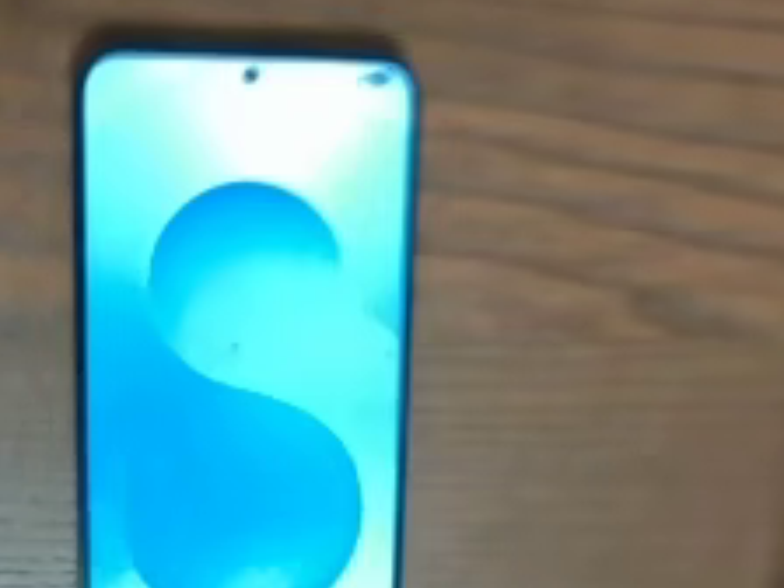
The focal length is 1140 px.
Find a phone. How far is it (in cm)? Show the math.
Pixel: (250, 138)
Edges: (82, 390), (404, 390)
Span in pixels = 404 - 82 = 322 px
Physical span ~ 7.3 cm
Distance from the camera = focal length * physical span / span in pixels = 1140 * 7.3 / 322 = 25.8 cm
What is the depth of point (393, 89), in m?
0.25
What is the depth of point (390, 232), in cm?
25.3
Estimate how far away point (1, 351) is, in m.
0.25
